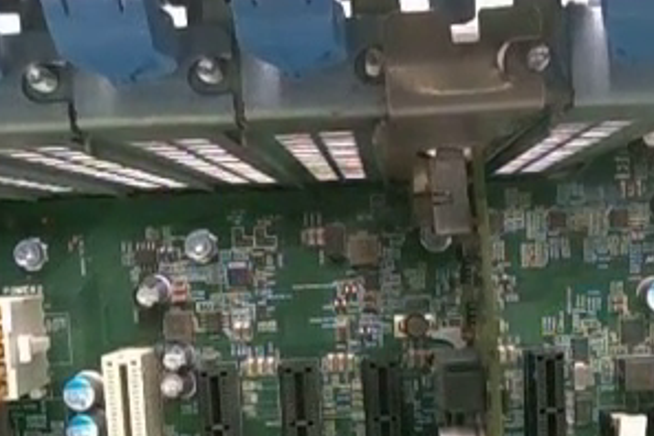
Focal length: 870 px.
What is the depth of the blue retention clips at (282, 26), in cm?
9.7
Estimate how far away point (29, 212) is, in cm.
21.4
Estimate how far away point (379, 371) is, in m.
0.216
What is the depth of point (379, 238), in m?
0.218
